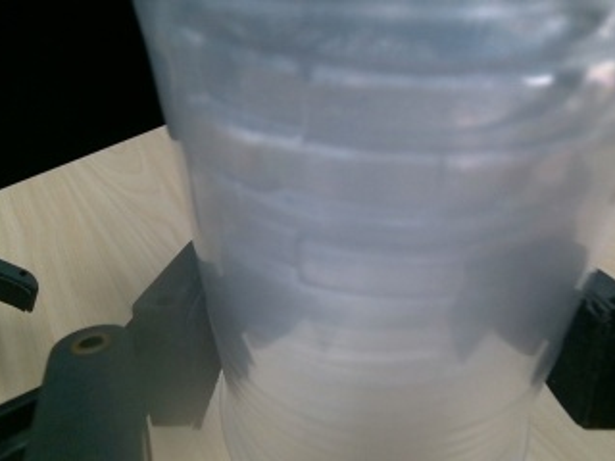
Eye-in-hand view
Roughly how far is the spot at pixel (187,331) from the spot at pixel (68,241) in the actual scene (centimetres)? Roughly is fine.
31 centimetres
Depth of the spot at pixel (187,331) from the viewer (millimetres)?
75 millimetres
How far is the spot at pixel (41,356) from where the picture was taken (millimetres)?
260 millimetres
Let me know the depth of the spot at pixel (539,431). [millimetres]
191 millimetres
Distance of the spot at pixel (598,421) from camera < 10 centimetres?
yes
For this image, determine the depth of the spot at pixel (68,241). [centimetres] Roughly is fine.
34 centimetres
